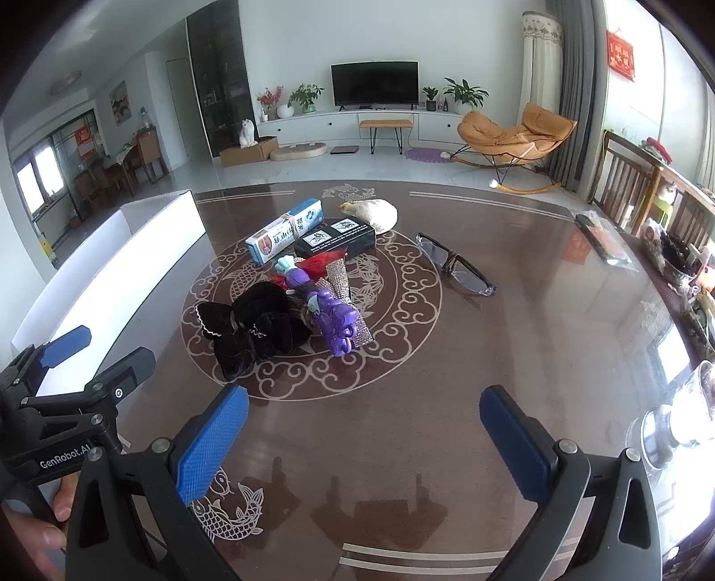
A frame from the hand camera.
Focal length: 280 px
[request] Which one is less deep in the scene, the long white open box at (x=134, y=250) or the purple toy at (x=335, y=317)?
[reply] the purple toy
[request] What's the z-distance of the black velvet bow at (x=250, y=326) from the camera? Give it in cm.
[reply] roughly 27.2cm
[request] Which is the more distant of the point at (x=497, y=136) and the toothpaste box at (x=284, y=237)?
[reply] the point at (x=497, y=136)
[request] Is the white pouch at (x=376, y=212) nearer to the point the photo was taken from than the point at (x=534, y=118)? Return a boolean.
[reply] true
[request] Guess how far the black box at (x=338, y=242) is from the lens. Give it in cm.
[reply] roughly 36.0cm
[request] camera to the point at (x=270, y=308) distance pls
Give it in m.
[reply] roughly 0.281m
